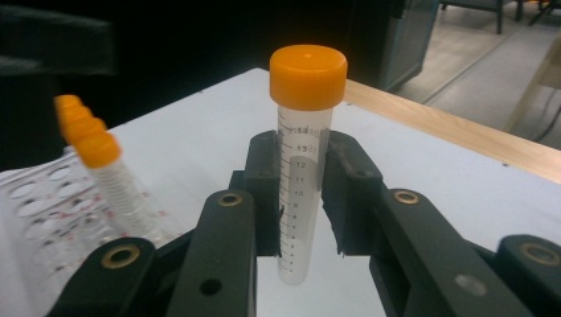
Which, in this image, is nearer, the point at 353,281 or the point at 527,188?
the point at 353,281

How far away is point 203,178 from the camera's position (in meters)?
0.309

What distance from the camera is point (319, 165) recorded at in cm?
8.6

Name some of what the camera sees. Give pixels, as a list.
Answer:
- clear tube (303, 164)

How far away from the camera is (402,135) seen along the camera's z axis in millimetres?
356

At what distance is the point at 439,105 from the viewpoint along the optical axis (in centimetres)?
173.6

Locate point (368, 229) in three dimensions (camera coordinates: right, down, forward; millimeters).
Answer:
(24, 19, 79)

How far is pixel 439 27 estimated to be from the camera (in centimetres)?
288.0

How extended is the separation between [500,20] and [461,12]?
2.387 ft

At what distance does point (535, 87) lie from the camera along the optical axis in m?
1.207

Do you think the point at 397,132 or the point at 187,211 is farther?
the point at 397,132

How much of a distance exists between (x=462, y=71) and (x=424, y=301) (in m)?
2.495

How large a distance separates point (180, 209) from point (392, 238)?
9.74 inches

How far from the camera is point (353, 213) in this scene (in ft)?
0.252

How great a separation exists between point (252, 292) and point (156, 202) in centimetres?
16.0

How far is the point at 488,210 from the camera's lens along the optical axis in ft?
0.859

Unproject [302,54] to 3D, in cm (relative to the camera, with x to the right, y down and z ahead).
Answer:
(0.5, -2.5, 7.0)

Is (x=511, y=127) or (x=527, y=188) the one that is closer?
(x=527, y=188)
